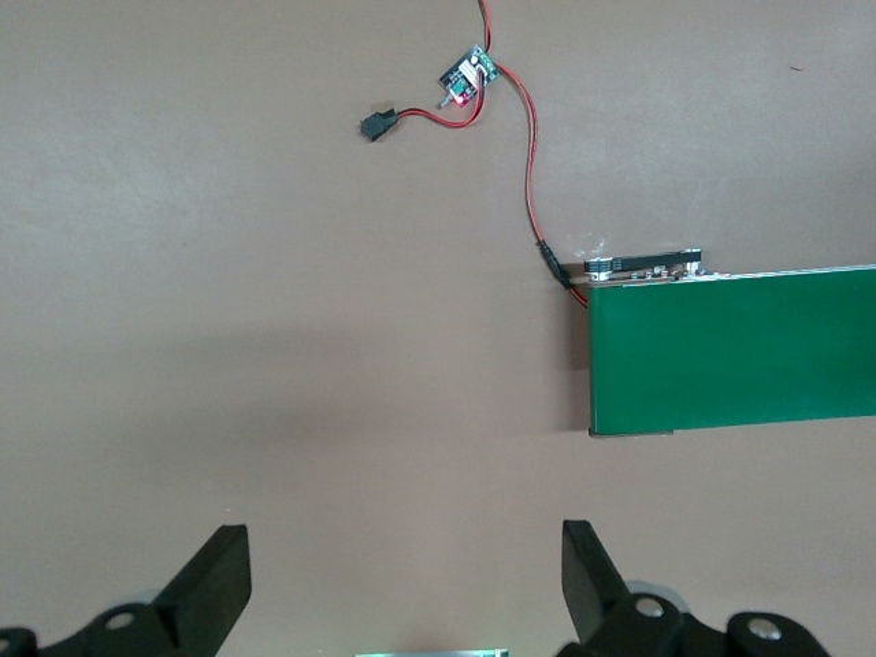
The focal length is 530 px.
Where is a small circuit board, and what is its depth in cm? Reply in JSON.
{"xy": [475, 69], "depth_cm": 52.1}
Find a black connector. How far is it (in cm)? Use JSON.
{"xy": [372, 126], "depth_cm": 53.1}
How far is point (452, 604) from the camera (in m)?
0.65
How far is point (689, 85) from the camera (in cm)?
52.9
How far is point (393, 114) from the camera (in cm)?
53.1
